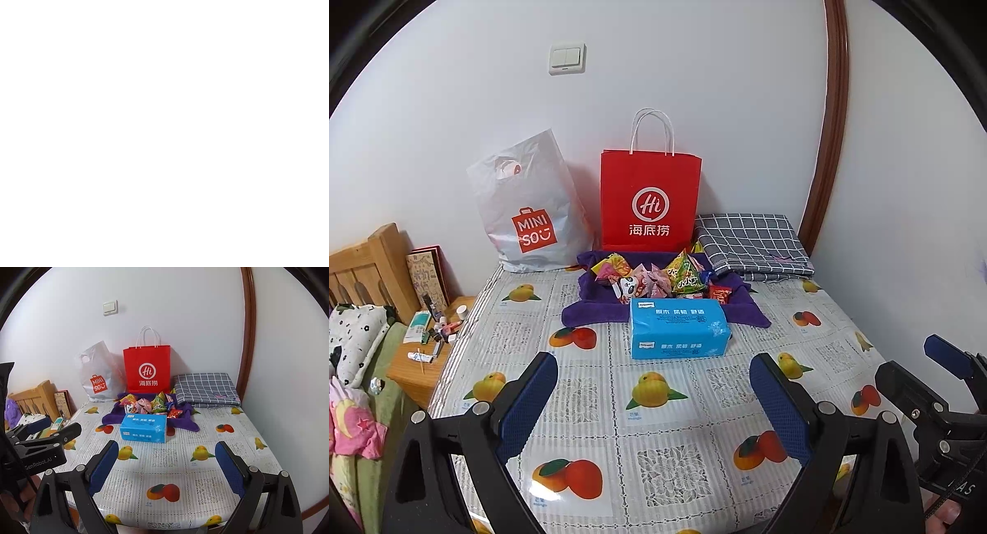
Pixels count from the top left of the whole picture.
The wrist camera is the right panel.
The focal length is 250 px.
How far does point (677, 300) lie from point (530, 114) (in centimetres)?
56.3

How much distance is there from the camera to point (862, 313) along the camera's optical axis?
0.57 m

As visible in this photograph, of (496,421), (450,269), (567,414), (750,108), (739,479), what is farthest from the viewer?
(450,269)

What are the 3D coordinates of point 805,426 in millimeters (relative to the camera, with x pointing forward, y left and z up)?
(60, -48, -45)

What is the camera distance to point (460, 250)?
2.059 feet

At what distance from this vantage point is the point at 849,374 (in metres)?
0.36

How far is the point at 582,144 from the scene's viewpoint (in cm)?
53.9

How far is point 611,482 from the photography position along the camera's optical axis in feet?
0.73

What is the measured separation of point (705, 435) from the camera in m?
0.28

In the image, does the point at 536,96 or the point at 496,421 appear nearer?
the point at 496,421

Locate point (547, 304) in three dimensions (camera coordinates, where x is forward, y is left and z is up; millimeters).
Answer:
(471, 212, -40)

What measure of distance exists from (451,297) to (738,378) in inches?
36.80

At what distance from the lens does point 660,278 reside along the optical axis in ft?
1.63

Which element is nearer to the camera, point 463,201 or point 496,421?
point 496,421

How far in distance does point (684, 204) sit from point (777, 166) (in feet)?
1.20

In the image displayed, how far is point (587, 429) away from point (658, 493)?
120 millimetres

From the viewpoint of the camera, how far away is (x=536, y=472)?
0.21 meters
